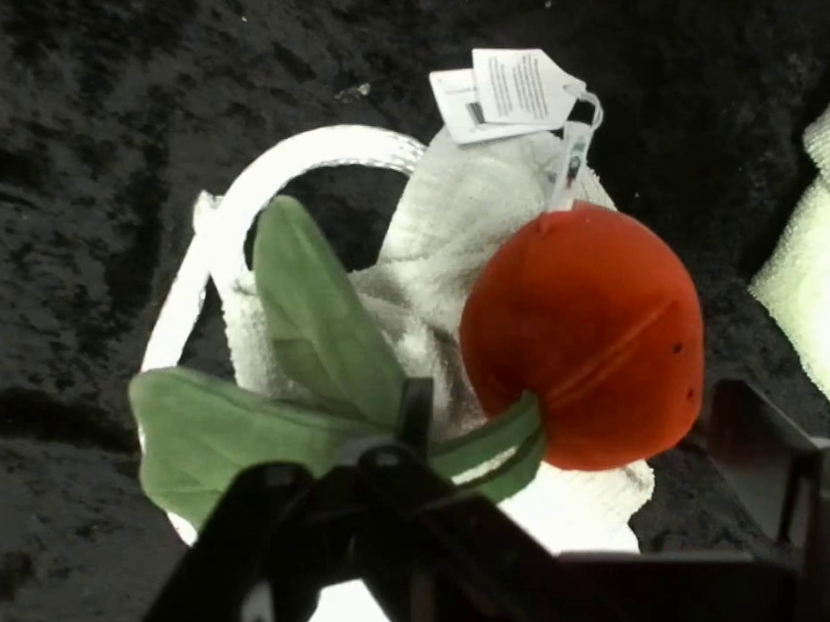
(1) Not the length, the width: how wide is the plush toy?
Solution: 3.1 inches
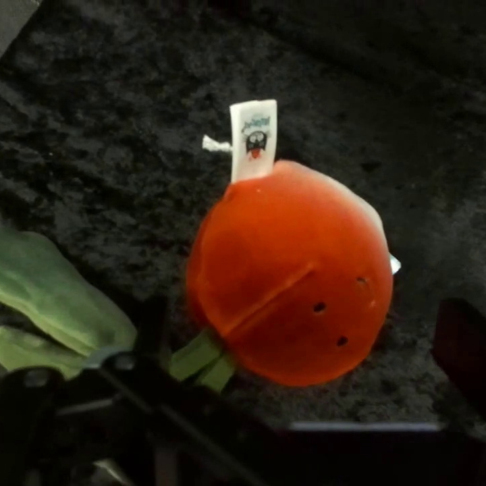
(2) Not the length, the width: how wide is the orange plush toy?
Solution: 2.6 inches
